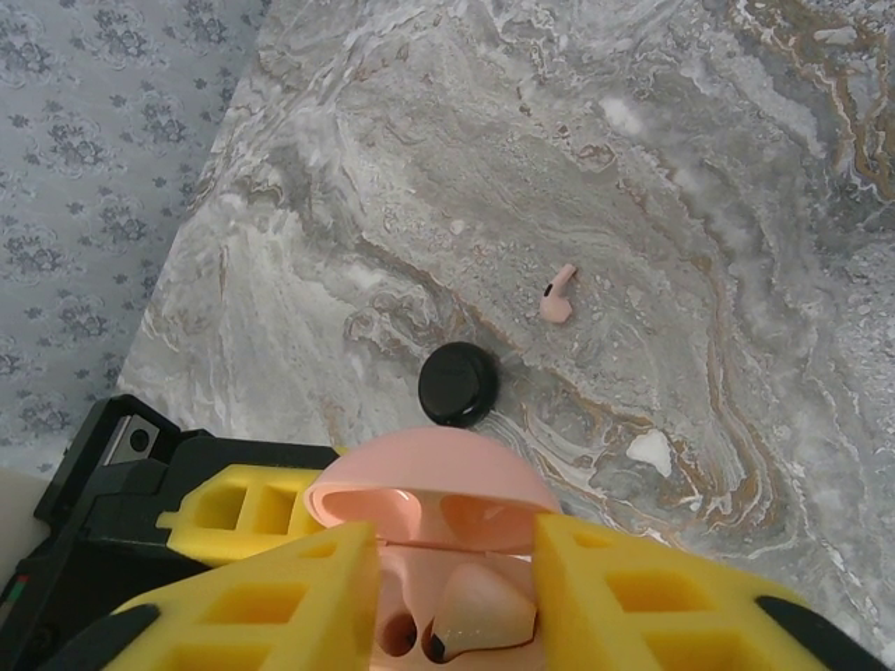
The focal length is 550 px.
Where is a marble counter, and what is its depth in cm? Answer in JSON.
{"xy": [671, 168], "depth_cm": 27.4}
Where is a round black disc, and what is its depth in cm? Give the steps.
Pixel: (459, 382)
Edges: (418, 384), (498, 384)
Size in pixels = 498 − 418 = 80 px
True size ≈ 4.6 cm
Depth = focal length × true size ÷ size in pixels = 550 × 4.6 ÷ 80 = 31.6 cm
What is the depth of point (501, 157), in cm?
34.0
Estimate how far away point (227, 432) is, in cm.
44.6
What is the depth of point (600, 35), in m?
0.316
